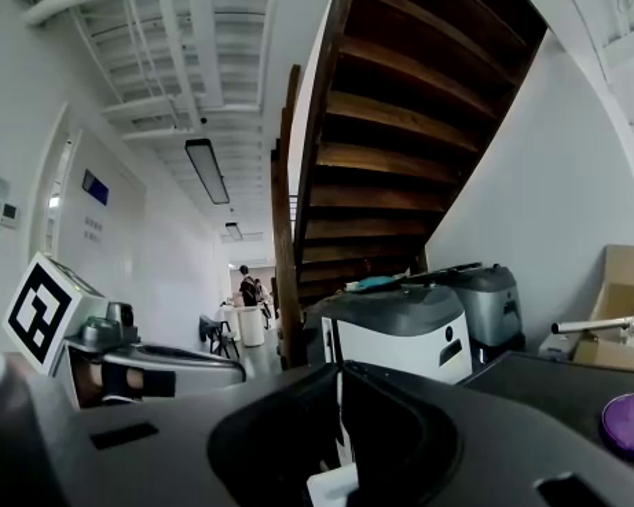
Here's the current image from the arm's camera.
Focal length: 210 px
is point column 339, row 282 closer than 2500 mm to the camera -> Yes
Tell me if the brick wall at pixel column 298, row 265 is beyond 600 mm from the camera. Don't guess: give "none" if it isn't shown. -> none
